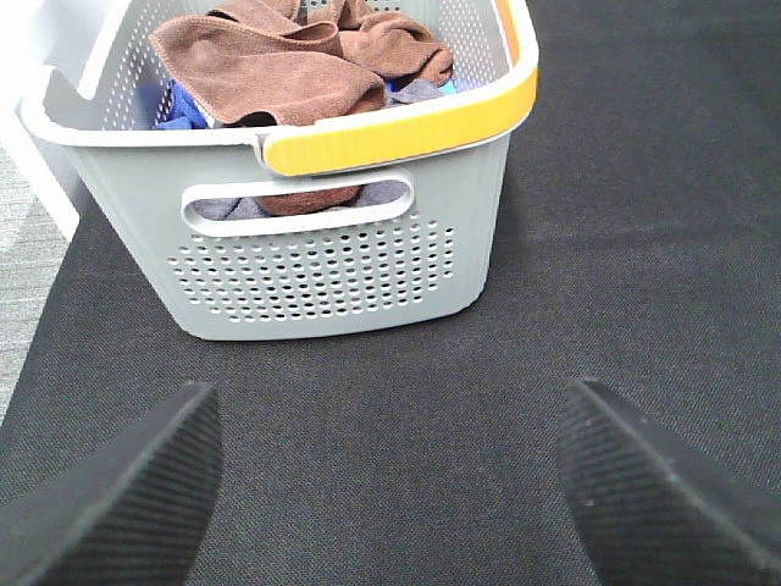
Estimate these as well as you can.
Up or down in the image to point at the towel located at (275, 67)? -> Going by the hand-eye camera, the hand must shift toward the towel up.
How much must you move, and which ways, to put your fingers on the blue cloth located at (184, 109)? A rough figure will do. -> The gripper-frame move from the fingertips to the blue cloth is 16 cm to the left, 2 cm up and 40 cm forward.
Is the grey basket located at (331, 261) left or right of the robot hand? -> To grasp the grey basket, the jaws have to slide left.
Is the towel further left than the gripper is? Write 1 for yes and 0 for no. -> 1
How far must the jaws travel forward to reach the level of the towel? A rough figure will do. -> In the pointing direction, the distance still to close between the jaws and the towel is 37 cm.
